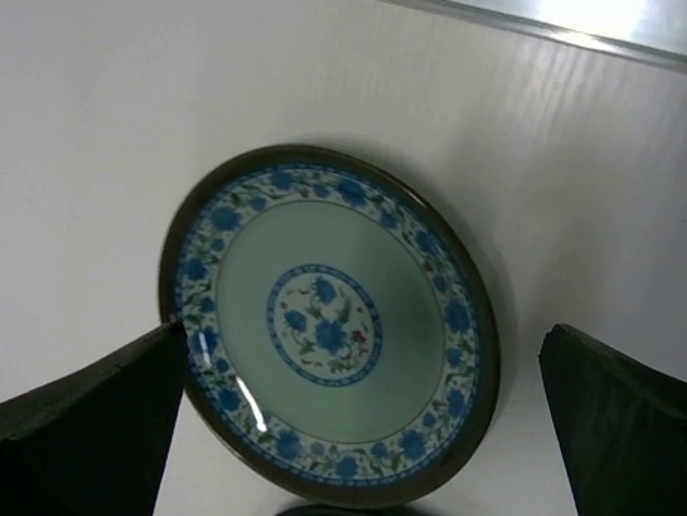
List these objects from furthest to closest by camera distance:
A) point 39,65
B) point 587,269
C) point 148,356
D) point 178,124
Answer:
point 39,65 → point 178,124 → point 587,269 → point 148,356

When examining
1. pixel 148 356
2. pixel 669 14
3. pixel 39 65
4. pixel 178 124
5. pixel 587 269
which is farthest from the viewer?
pixel 39 65

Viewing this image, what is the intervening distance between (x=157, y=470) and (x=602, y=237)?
0.144 metres

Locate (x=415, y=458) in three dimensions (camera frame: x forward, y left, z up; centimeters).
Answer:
(23.1, -2.8, -7.9)

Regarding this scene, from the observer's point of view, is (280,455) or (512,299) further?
(280,455)

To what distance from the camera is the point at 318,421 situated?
0.256 meters

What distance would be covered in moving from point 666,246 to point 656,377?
0.090 meters

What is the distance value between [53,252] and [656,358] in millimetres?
282

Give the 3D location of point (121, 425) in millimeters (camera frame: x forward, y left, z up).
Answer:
(112, 41, -31)

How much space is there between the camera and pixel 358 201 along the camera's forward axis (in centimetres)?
21.4

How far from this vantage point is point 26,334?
0.338 meters

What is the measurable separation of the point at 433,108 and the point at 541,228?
0.054 metres

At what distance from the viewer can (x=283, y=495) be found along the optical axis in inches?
11.02

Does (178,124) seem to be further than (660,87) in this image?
Yes

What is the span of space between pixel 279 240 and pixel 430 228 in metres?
0.068

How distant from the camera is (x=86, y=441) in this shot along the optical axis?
0.098 m

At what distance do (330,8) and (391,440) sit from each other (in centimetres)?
16.7

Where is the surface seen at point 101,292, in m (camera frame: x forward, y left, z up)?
(0.300, 0.121, -0.017)

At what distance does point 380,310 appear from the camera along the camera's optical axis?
0.742 ft

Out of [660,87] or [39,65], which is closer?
[660,87]

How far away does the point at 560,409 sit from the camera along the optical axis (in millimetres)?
134

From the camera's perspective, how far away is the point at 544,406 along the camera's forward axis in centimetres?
20.7

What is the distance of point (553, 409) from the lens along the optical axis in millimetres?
139
